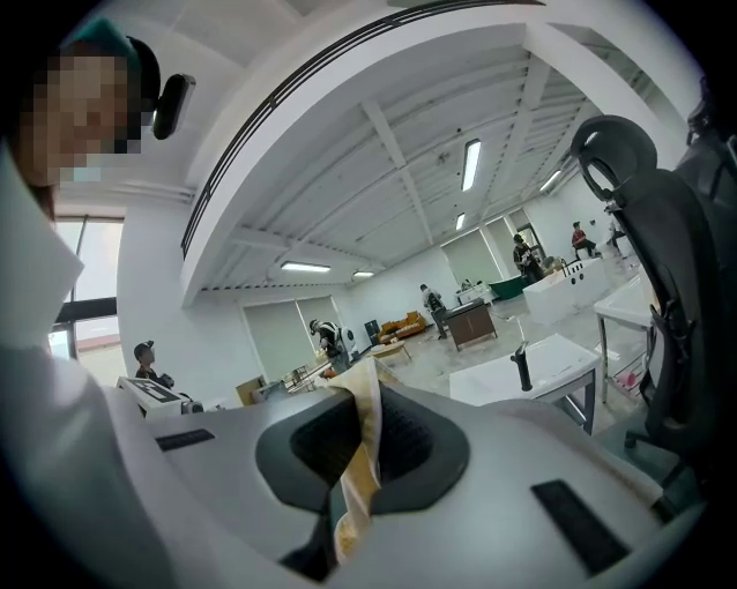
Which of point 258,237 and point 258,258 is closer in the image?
point 258,237

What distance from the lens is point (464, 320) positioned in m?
2.873

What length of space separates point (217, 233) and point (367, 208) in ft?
6.834

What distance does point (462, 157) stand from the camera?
2.021 m

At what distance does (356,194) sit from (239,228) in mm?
1554

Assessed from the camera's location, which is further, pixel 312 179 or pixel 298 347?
pixel 298 347

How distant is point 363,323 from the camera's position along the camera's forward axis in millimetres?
5924

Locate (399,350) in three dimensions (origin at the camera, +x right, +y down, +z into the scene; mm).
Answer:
(656, 1204, 3613)

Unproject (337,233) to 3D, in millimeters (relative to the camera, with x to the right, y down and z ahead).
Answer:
(-547, -1083, 3003)

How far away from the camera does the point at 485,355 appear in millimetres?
2304

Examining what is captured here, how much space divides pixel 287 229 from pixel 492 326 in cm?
367.4

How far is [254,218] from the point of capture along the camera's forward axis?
1788 millimetres

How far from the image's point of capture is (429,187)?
259.8 cm

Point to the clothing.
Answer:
[359,460]

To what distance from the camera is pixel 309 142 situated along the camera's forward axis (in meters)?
1.206

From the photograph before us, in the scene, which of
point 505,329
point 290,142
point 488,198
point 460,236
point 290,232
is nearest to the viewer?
point 290,142

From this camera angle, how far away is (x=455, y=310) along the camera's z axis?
297.4cm

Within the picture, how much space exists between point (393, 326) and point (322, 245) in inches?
135.30
